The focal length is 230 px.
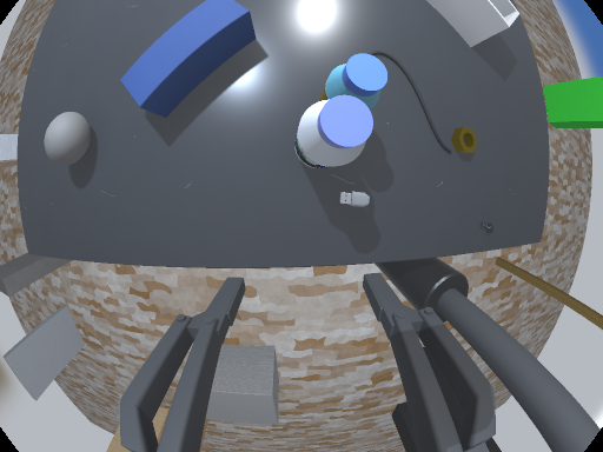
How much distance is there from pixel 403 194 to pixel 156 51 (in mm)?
318

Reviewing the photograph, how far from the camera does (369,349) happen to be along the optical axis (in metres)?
1.356

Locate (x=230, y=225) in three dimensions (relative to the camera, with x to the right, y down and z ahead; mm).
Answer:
(-81, -1, 246)

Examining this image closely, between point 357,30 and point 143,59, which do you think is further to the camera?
point 357,30

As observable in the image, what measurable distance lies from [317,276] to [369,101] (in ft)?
3.631

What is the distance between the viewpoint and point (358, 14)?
0.191 m

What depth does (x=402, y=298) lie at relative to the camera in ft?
4.170

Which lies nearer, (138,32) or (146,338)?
(138,32)

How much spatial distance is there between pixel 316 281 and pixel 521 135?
1111 mm

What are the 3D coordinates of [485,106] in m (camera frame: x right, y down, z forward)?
(0.279, -0.181, 0.225)

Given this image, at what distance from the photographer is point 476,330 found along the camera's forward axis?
0.185 m

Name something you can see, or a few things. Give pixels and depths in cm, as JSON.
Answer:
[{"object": "block", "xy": [189, 54], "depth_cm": 14.8}, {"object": "USB stick", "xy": [355, 199], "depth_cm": 23.9}, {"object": "ball", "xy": [68, 140], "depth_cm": 15.2}, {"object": "nut", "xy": [468, 139], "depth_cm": 23.1}, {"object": "bottle", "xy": [357, 80], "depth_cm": 12.4}]

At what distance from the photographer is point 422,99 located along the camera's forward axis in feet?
0.715

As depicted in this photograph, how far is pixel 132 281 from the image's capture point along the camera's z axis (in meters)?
1.140

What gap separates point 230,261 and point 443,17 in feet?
1.572

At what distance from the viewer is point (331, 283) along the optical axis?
47.55 inches

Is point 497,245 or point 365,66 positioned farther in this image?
point 497,245

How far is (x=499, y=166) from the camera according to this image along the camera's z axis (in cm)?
24.8
